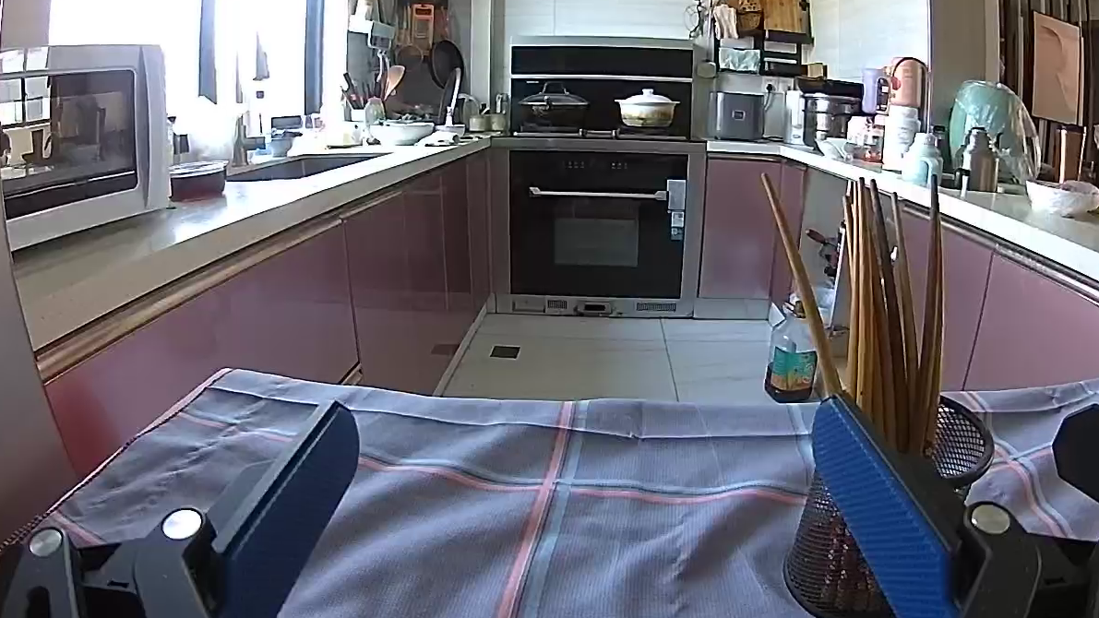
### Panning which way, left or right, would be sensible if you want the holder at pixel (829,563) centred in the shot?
Right.

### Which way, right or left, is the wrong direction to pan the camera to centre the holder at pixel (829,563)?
Left.

